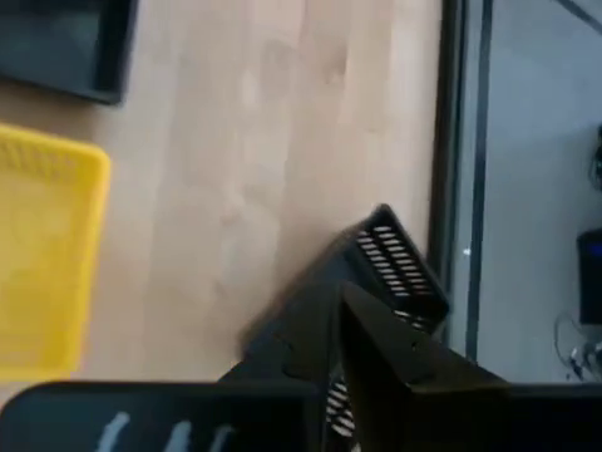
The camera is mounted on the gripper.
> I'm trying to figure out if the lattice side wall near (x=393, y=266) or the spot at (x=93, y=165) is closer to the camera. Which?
The spot at (x=93, y=165) is nearer.
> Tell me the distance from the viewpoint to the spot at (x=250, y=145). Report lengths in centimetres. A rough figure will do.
31 centimetres, roughly.
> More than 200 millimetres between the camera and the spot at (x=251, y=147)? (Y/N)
Y.
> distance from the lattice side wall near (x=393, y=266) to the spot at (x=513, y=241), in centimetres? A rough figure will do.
It's about 173 centimetres.
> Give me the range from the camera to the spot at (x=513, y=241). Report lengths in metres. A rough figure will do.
Roughly 1.83 metres from the viewpoint.
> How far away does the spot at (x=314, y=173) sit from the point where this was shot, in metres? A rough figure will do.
That's 0.33 metres.
